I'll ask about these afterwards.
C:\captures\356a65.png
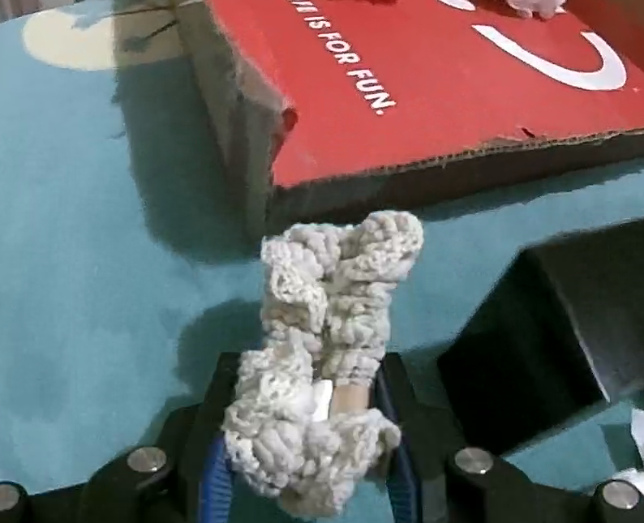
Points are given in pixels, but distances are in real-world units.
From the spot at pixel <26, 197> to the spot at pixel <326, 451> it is 6.6 inches.
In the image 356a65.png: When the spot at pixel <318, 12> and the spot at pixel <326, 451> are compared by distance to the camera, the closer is the spot at pixel <326, 451>.
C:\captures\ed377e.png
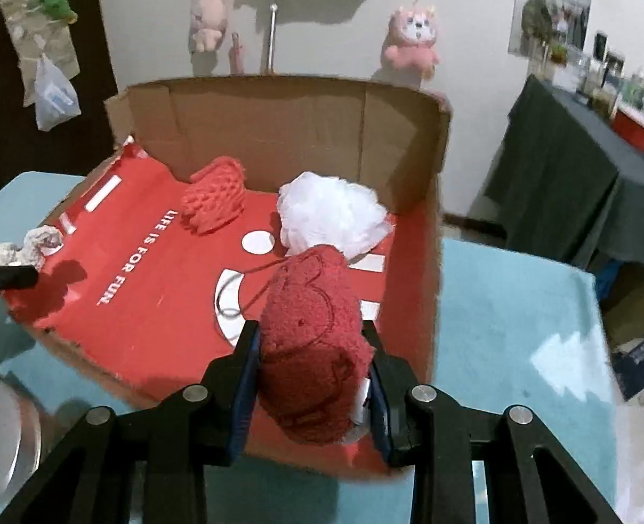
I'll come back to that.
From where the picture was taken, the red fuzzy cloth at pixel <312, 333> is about 3.8 inches away.
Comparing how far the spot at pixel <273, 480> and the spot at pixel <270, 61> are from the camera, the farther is the spot at pixel <270, 61>.
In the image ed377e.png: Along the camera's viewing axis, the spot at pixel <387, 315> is 10.0 inches out.
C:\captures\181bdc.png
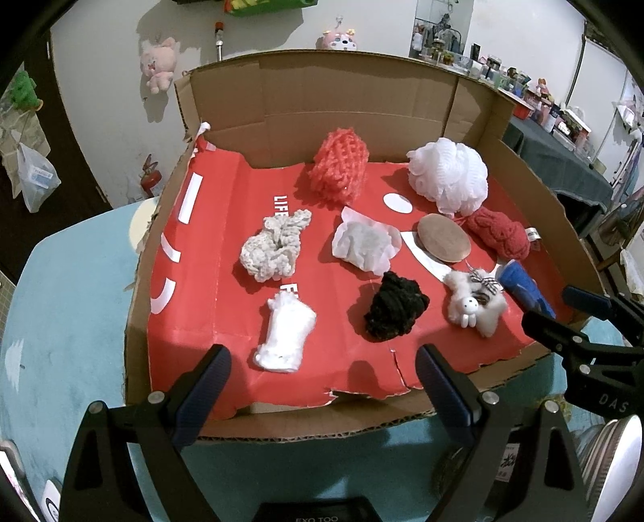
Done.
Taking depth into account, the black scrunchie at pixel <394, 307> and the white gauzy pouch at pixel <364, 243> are 2.5 inches apart.
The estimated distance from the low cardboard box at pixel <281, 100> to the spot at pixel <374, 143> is 4.6 inches.
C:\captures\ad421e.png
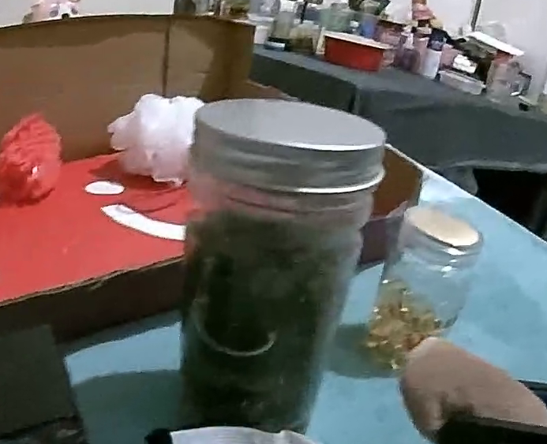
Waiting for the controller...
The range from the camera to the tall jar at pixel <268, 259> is 5.3 inches.
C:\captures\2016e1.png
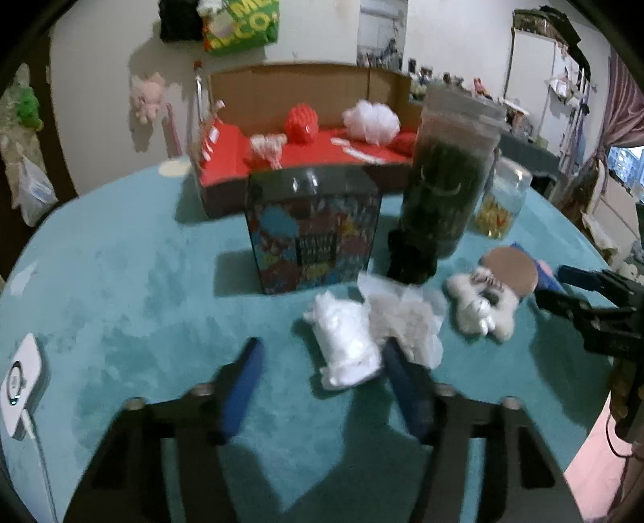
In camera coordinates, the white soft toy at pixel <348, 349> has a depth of 4.3 inches.
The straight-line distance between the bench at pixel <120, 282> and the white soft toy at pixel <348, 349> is 7.3 inches.
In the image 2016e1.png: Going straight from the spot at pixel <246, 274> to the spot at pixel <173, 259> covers 2.7 inches.
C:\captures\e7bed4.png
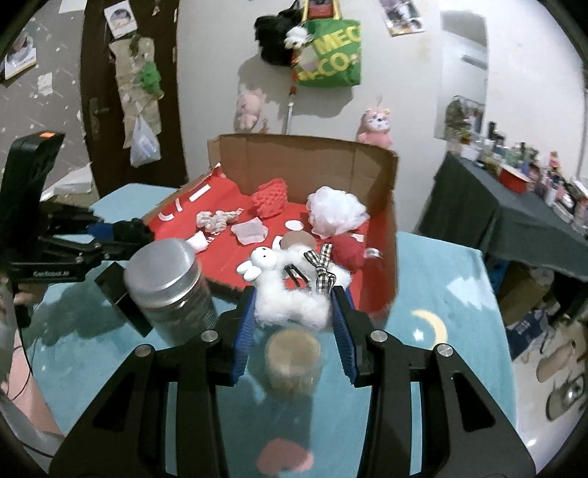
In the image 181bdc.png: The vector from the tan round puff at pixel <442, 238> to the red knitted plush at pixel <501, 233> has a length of 2.7 inches.
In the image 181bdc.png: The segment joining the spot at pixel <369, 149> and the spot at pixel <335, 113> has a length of 2.5 inches.
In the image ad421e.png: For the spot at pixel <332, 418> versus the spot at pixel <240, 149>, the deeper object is the spot at pixel <332, 418>.
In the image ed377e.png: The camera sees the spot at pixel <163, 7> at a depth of 37.6 inches.
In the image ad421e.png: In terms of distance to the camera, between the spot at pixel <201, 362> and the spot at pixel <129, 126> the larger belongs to the spot at pixel <129, 126>.
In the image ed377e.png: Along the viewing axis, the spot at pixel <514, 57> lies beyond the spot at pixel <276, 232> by 19.6 inches.
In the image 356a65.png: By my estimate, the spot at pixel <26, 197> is 7.2 inches from the camera.
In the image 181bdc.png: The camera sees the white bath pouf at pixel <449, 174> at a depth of 7.9 inches.
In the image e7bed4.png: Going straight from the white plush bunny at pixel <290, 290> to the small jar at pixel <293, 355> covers 2.1 inches.
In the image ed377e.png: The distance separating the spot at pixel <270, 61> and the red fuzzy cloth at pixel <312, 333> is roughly 45.0 inches.
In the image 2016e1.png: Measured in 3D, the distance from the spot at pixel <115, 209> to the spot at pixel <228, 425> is 13.1 inches.
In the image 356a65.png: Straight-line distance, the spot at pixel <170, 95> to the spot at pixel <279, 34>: 3.0 inches.
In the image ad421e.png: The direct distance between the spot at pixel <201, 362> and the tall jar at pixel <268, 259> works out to 2.0 inches.
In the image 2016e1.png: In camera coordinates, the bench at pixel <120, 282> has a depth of 6.0 inches.
